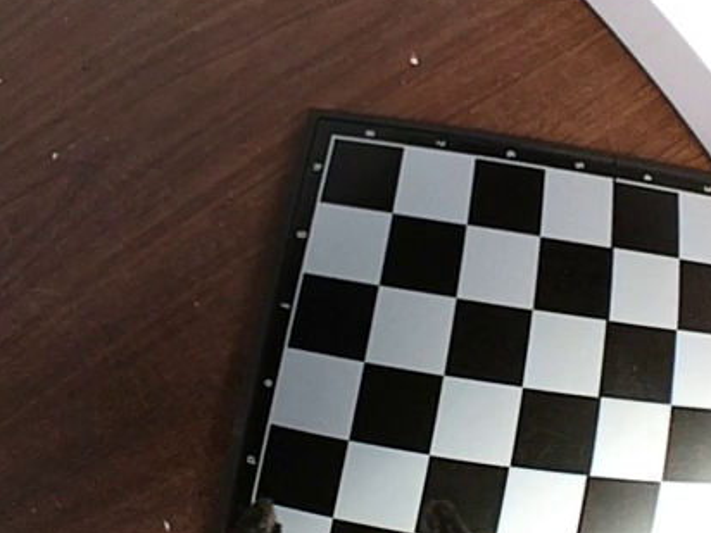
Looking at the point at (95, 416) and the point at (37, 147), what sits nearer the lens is the point at (95, 416).
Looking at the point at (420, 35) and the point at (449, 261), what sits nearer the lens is the point at (449, 261).
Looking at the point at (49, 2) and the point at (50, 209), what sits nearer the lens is the point at (50, 209).
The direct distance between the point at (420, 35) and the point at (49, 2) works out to 25 centimeters.
